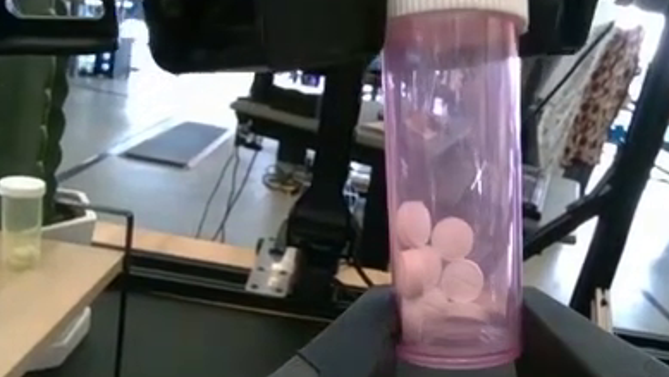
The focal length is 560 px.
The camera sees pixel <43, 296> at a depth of 37.9 cm.
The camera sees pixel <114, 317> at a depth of 63.2 cm.
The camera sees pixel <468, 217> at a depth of 9.5 cm.
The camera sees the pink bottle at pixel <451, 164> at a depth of 9.5 cm.
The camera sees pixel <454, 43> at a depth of 9.5 cm.
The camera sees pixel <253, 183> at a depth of 376.3 cm.
